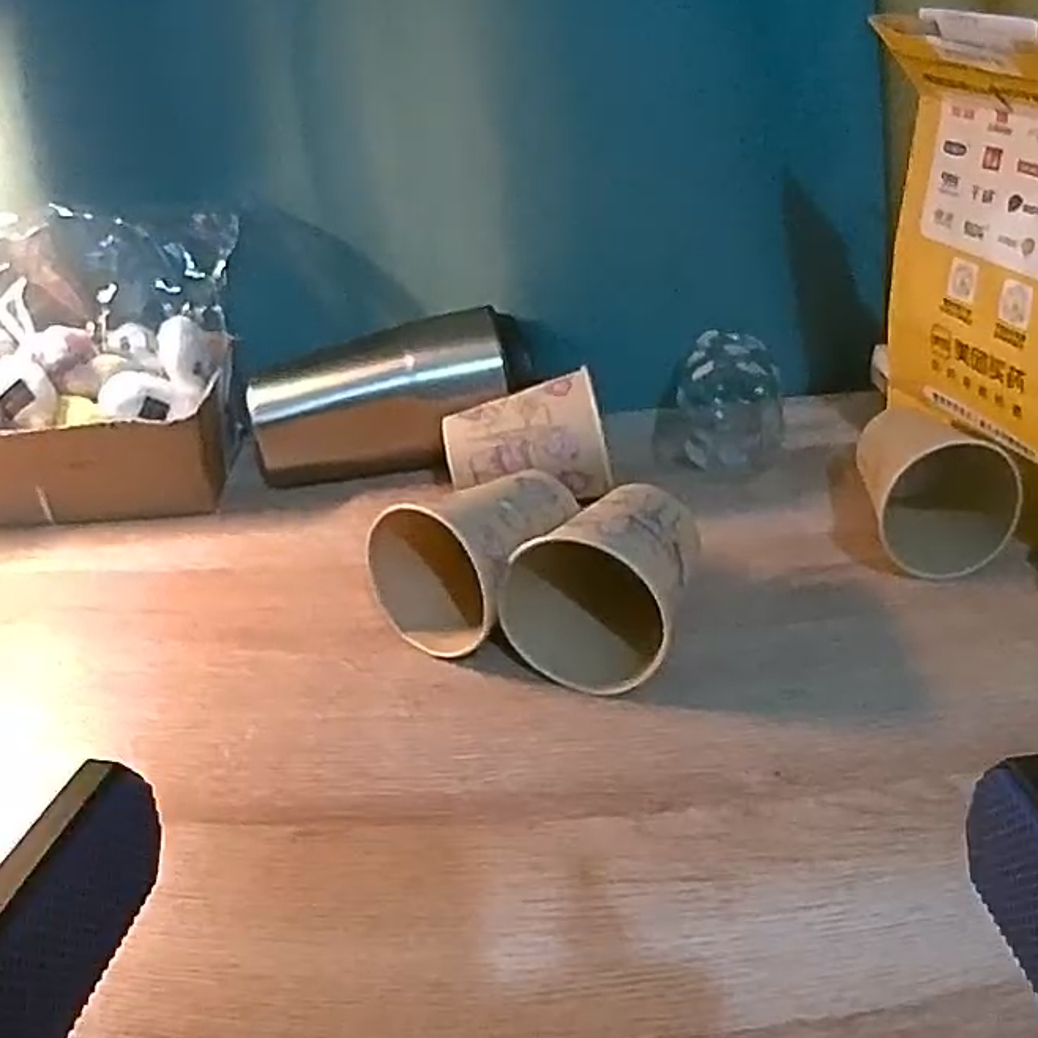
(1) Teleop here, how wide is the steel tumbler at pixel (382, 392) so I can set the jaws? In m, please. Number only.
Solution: 0.08
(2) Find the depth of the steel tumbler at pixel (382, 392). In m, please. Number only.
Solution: 0.55
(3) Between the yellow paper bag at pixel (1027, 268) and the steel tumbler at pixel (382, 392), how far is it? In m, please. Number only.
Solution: 0.35
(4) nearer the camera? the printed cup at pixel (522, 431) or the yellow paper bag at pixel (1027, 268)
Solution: yellow paper bag
